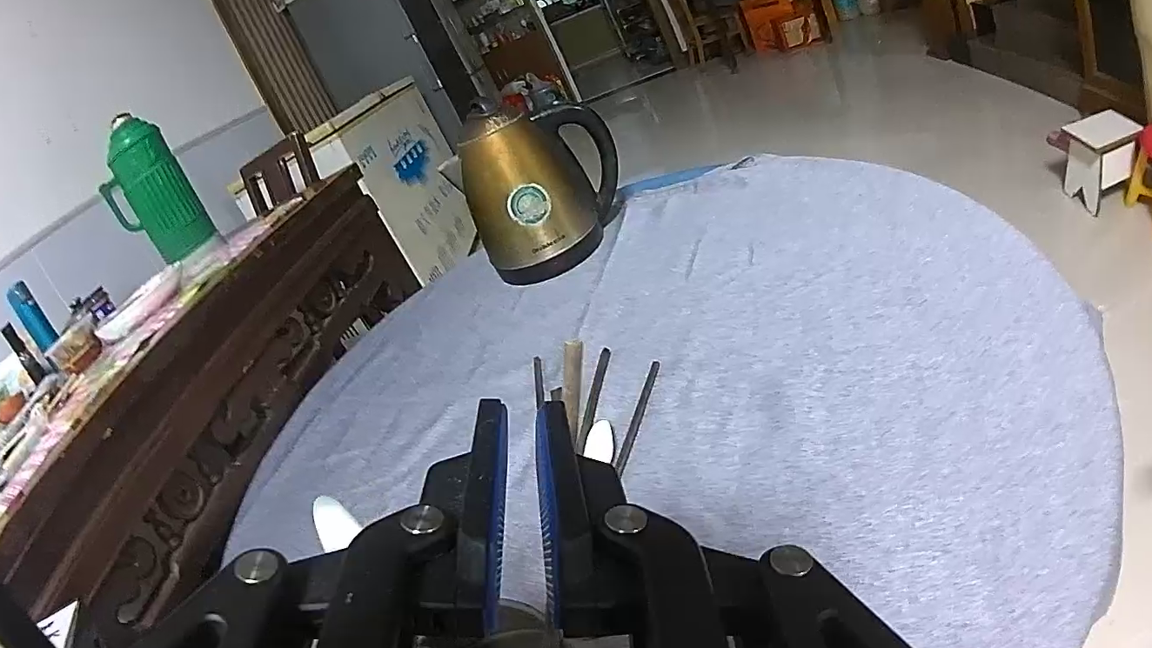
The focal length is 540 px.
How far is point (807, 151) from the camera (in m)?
1.936
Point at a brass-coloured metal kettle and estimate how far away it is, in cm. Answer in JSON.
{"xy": [539, 217], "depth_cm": 63.8}
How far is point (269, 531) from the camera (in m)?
0.465
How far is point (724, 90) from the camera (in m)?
3.109
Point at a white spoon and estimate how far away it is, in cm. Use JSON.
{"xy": [602, 437], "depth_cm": 38.7}
